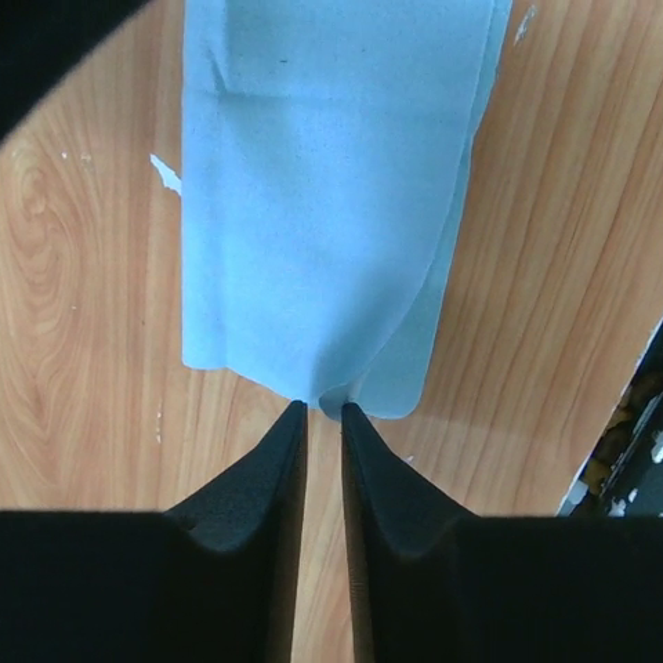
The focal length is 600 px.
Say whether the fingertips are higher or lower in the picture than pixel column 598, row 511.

higher

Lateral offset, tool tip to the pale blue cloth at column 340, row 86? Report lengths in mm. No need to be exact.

3 to the right

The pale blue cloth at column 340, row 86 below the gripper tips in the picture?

no

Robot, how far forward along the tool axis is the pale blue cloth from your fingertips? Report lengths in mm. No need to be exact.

36

